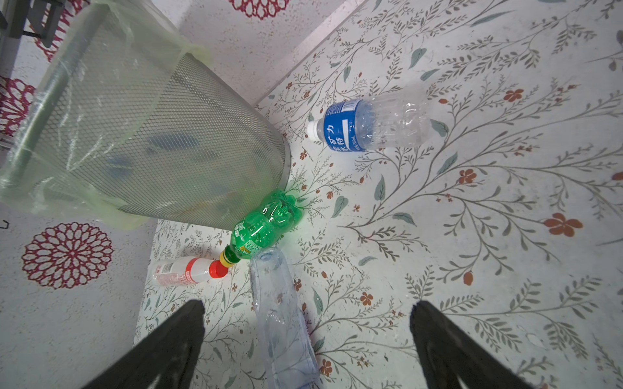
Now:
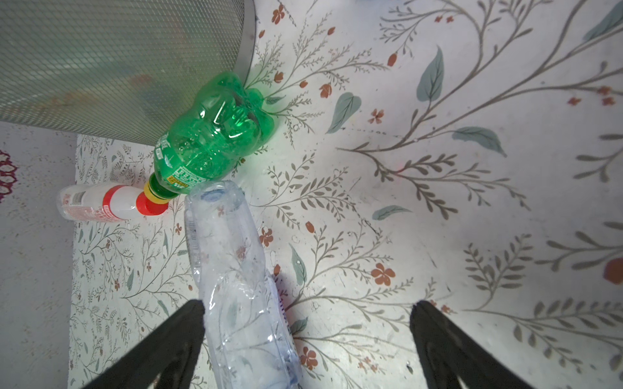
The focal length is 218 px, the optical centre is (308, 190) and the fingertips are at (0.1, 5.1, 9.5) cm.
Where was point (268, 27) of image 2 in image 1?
[298, 161]
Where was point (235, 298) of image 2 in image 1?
[275, 333]
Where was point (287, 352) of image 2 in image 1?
[312, 366]
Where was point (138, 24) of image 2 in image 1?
[232, 167]
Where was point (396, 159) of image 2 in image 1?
[367, 230]
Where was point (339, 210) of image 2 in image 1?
[340, 262]
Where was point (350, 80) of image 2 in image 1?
[342, 190]
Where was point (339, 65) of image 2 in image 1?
[336, 182]
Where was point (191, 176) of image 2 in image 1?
[254, 245]
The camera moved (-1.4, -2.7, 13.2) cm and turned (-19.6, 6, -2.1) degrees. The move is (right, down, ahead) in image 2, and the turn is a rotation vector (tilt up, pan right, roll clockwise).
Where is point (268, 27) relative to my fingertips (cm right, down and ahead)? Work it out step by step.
Match in image 1: (298, 161)
Lens distortion: small, but non-square pixels can throw off triangulation
Estimated depth ~ 22.1 cm
Right of the camera ~ -4.1 cm
Down from the camera ~ -15.5 cm
From the fingertips = (right, down, depth) - fingertips = (-4.1, -15.5, 22.1) - (0.1, 5.1, 9.5) = (-4.2, -20.6, 12.6) cm
Would closing now pinch that exact spot? no
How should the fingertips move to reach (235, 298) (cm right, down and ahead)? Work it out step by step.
Match in image 1: (275, 333)
Lens distortion: small, but non-square pixels can throw off triangulation
Estimated depth ~ 15.5 cm
Right of the camera ~ -5.2 cm
Down from the camera ~ 7.2 cm
From the fingertips = (right, down, depth) - fingertips = (-5.2, 7.2, 15.5) - (0.1, 5.1, 9.5) = (-5.3, 2.1, 6.0) cm
Would closing now pinch that exact spot? no
